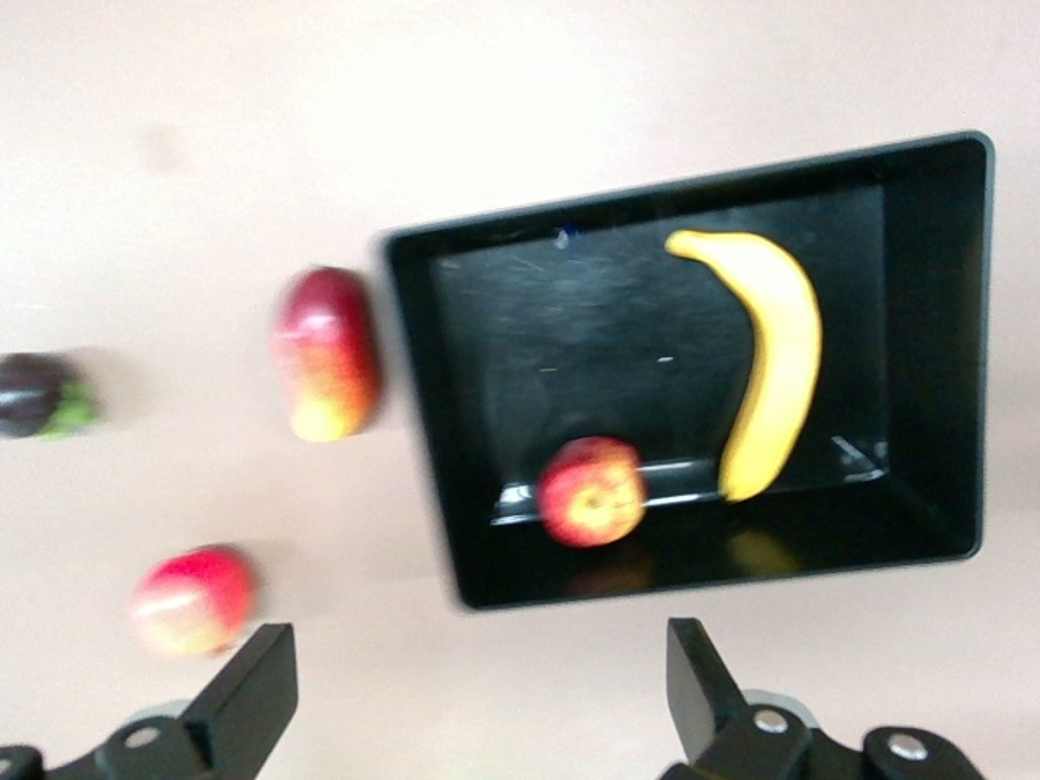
Prompt: Imagine a barrier running down the right edge of the frame. Which would be nearer to it sideways, the small dark fruit located at <36, 395> or the dark red-and-orange mango-like fruit located at <329, 356>?
Response: the dark red-and-orange mango-like fruit

Prompt: Which way should a virtual pan shift the view, right or left, so that the dark red-and-orange mango-like fruit located at <329, 356> drifts toward the centre?
Response: left

Prompt: After mirroring the image horizontally, which of the two has the larger x coordinate, the small dark fruit located at <36, 395> or the banana?
Response: the small dark fruit

Prompt: If this photo were printed on thin paper and viewed from the printed side, on which side would the banana be: left or right?
Response: right

Prompt: Scanning upward from the bottom edge of the image, which of the dark red-and-orange mango-like fruit located at <329, 356> or the red pomegranate do you hit first?
Response: the red pomegranate

Prompt: If the photo is cropped starting at the upper edge, would the red pomegranate be removed before the dark red-and-orange mango-like fruit located at <329, 356>?
Response: no

